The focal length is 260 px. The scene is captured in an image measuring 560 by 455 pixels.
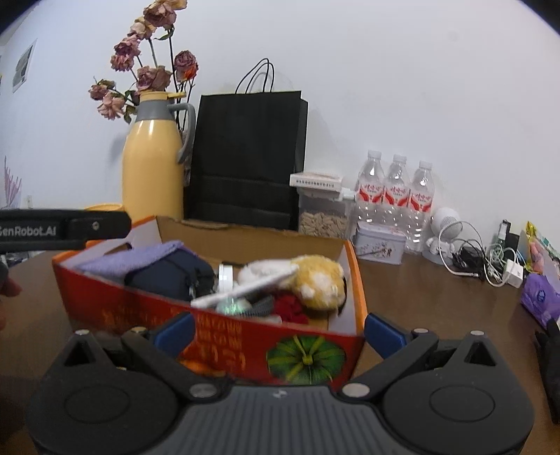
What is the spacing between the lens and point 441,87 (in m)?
0.46

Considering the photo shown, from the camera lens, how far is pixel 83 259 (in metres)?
0.26

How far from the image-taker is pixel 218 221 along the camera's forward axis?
593 mm

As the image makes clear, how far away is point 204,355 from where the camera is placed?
0.20 meters

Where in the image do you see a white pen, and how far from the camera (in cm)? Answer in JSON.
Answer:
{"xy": [242, 291], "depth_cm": 23.4}

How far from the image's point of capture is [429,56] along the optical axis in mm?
438

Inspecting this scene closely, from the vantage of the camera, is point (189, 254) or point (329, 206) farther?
point (329, 206)

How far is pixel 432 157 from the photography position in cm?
53.1

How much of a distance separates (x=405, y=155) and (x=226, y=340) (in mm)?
584

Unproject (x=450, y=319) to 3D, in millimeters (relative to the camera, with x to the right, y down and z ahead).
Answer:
(248, 98, 313)

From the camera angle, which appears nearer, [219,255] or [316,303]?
[316,303]

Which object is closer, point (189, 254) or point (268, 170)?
point (189, 254)

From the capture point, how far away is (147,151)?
0.43m

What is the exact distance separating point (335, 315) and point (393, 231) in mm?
317

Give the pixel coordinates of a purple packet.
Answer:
(539, 301)

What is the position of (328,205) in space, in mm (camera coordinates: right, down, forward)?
(95, -93, 506)

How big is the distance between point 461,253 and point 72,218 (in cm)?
70.6

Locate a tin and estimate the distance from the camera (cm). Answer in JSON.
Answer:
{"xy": [380, 245], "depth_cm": 49.9}

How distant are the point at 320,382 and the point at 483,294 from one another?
42.1 cm

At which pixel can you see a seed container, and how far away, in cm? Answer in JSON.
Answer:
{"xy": [324, 210], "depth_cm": 51.5}

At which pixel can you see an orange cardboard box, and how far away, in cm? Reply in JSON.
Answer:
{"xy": [217, 336], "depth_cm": 18.7}

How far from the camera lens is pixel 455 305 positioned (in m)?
0.35

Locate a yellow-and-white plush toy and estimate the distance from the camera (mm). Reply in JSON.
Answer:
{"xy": [315, 277], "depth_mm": 261}
